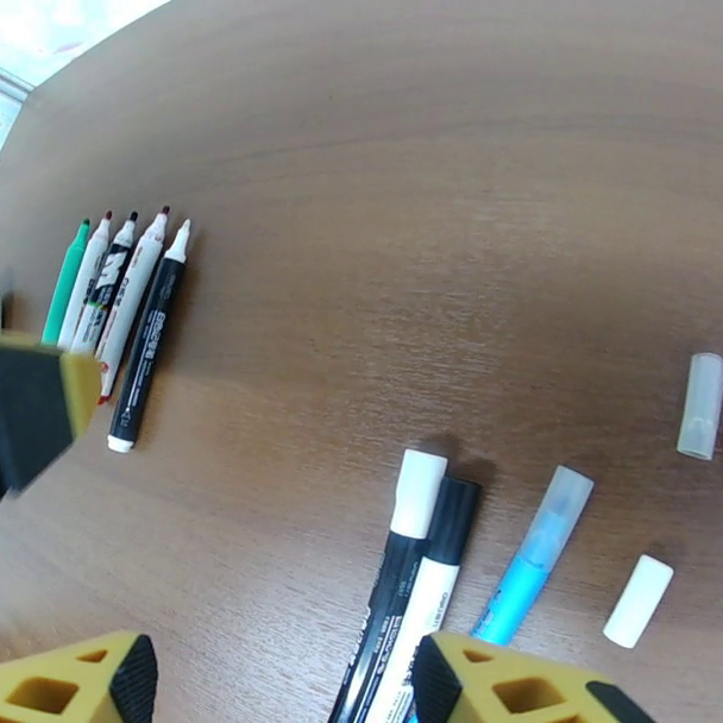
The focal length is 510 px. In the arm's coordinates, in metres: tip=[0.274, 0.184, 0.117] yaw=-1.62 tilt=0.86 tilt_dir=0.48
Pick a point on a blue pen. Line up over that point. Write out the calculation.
Blue pen: pixel (569, 492)
Spot straight below the gripper: (434, 585)
Gap right in the picture ≈ 0.051 m
Gap up in the picture ≈ 0.031 m
Picture right, in the arm's axes = (cos(yaw), sin(yaw)) = (cos(-1.62), sin(-1.62)) = (-0.049, -0.999)
Picture up, in the arm's axes = (-sin(yaw), cos(yaw)) = (0.999, -0.049)
Move = gap right × picture right + gap up × picture up = 0.051 × (-0.049, -0.999) + 0.031 × (0.999, -0.049) = (0.028, -0.052) m
Goal = tip + move = (0.274, 0.184) + (0.028, -0.052) = (0.302, 0.132) m
Length of the move = √(0.028² + (-0.052)²) = 0.059 m
Already lined up (within 0.02 m)? 0.059 ≥ 0.02, so no
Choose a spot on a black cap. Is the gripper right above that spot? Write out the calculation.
Black cap: pixel (452, 517)
Spot straight below the gripper: (434, 585)
Gap right in the picture ≈ 0.007 m
Gap up in the picture ≈ 0.024 m
Picture right, in the arm's axes = (cos(yaw), sin(yaw)) = (cos(-1.62), sin(-1.62)) = (-0.049, -0.999)
Picture up, in the arm's axes = (-sin(yaw), cos(yaw)) = (0.999, -0.049)
Move = gap right × picture right + gap up × picture up = 0.007 × (-0.049, -0.999) + 0.024 × (0.999, -0.049) = (0.024, -0.008) m
Goal = tip + move = (0.274, 0.184) + (0.024, -0.008) = (0.298, 0.176) m
Length of the move = √(0.024² + (-0.008)²) = 0.025 m
Lined up (within 0.02 m)? 0.025 ≥ 0.02, so no
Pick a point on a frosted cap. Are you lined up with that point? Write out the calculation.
Frosted cap: pixel (706, 368)
Spot straight below the gripper: (434, 585)
Gap right in the picture ≈ 0.112 m
Gap up in the picture ≈ 0.067 m
Picture right, in the arm's axes = (cos(yaw), sin(yaw)) = (cos(-1.62), sin(-1.62)) = (-0.049, -0.999)
Picture up, in the arm's axes = (-sin(yaw), cos(yaw)) = (0.999, -0.049)
Move = gap right × picture right + gap up × picture up = 0.112 × (-0.049, -0.999) + 0.067 × (0.999, -0.049) = (0.061, -0.115) m
Goal = tip + move = (0.274, 0.184) + (0.061, -0.115) = (0.335, 0.069) m
Length of the move = √(0.061² + (-0.115)²) = 0.130 m
Lined up (within 0.02 m)? 0.130 ≥ 0.02, so no
